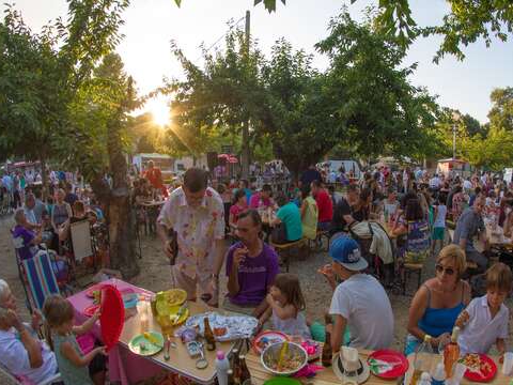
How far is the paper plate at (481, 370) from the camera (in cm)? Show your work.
Edges: (465, 368), (497, 368)
Actual size ~ 21.7 cm
Apparent size = 497 - 465 = 32 px
Focal length ~ 390 px
Depth = focal length * actual size / apparent size = 390 * 21.7 / 32 = 264.5 cm
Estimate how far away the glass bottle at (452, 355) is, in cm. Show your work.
Edges: (452, 329), (451, 377)
Actual size ~ 31.5 cm
Apparent size = sqrt((452 - 451)**2 + (377 - 329)**2) = 48 px
Depth = focal length * actual size / apparent size = 390 * 31.5 / 48 = 255.9 cm
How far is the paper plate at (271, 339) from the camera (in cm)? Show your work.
Edges: (252, 350), (285, 334)
Actual size ~ 29.2 cm
Apparent size = sqrt((285 - 252)**2 + (350 - 334)**2) = 37 px
Depth = focal length * actual size / apparent size = 390 * 29.2 / 37 = 307.8 cm
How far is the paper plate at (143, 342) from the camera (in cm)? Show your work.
Edges: (127, 343), (164, 343)
Actual size ~ 29.5 cm
Apparent size = 164 - 127 = 37 px
Depth = focal length * actual size / apparent size = 390 * 29.5 / 37 = 310.9 cm
